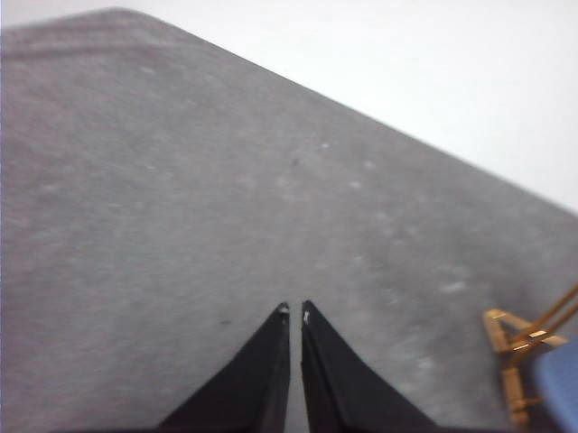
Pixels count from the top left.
Distance of pixel x=21, y=250 from the lens, in m? -> approx. 0.246 m
Could you estimate how far pixel x=278, y=220 is from the camera, in m? -> approx. 0.374 m
Determine whether pixel x=26, y=233 is positioned at a distance of less than 0.18 m from the camera. Write 1 for yes and 0 for no. -> 0
